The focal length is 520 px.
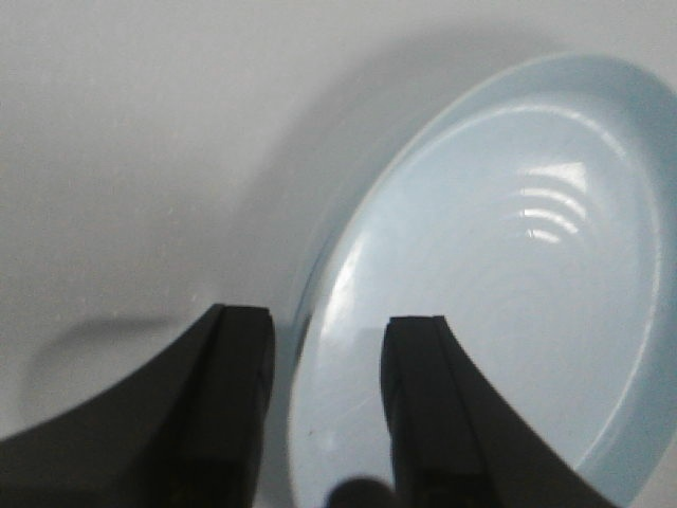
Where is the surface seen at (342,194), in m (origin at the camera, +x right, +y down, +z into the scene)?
(0.001, -0.010, 0.143)

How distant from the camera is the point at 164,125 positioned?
11.8 cm

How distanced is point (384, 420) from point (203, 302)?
67mm

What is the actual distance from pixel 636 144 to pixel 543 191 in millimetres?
42

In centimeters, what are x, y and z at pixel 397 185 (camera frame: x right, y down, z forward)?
(1.6, -1.3, 14.6)

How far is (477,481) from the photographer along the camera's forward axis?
2.80 inches

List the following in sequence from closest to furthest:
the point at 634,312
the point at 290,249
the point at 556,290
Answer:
the point at 290,249 → the point at 556,290 → the point at 634,312

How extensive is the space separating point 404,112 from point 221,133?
0.053 metres

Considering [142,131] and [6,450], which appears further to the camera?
[142,131]

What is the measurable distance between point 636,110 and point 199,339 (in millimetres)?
159

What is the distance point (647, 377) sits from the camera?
0.223 meters

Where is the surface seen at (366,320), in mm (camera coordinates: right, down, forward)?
(8, 26, 151)

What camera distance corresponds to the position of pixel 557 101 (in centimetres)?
16.3

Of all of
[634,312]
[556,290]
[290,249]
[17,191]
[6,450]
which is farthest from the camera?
[634,312]

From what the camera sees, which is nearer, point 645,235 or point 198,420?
point 198,420

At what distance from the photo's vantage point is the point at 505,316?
0.178 m

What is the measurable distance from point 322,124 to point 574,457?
0.174 metres

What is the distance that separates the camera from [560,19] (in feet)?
0.543

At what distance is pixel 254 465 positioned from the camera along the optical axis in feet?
0.260

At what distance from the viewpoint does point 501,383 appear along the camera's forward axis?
183 mm

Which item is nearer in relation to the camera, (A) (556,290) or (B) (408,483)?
(B) (408,483)

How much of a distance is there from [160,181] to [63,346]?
0.141ft

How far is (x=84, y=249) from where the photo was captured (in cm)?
11.6
